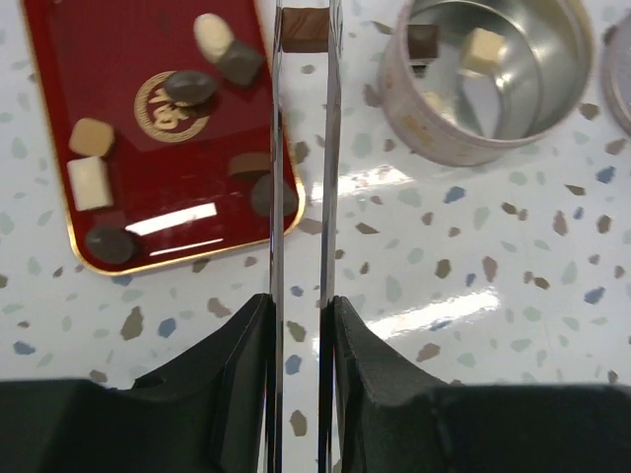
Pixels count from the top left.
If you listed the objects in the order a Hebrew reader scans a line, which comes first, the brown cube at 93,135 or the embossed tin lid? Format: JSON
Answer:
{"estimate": "the embossed tin lid"}
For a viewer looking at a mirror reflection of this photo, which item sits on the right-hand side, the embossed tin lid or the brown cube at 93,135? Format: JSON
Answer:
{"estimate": "the brown cube"}
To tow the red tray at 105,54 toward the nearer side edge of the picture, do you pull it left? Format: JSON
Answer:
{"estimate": "yes"}
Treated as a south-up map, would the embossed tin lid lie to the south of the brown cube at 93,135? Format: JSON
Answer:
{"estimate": "yes"}
